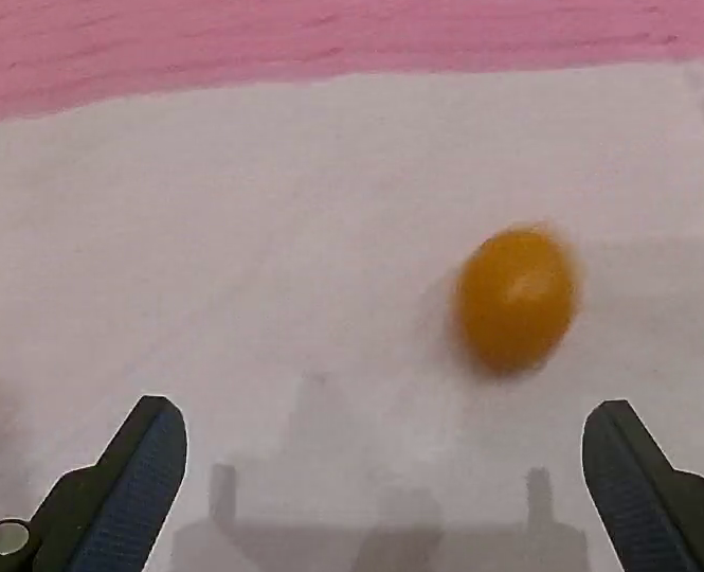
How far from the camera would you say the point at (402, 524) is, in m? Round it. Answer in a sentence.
Relative to the camera, the point at (402, 524) sits at a depth of 0.16 meters.
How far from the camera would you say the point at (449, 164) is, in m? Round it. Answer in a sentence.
Relative to the camera, the point at (449, 164) sits at a depth of 0.21 meters.
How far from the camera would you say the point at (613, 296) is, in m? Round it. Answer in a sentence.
Relative to the camera, the point at (613, 296) sits at a depth of 0.18 meters.
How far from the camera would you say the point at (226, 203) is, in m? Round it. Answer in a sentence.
Relative to the camera, the point at (226, 203) sits at a depth of 0.20 meters.
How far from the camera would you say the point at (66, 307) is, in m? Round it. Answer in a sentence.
Relative to the camera, the point at (66, 307) sits at a depth of 0.19 meters.
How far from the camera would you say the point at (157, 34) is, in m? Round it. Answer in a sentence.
Relative to the camera, the point at (157, 34) sits at a depth of 0.24 meters.
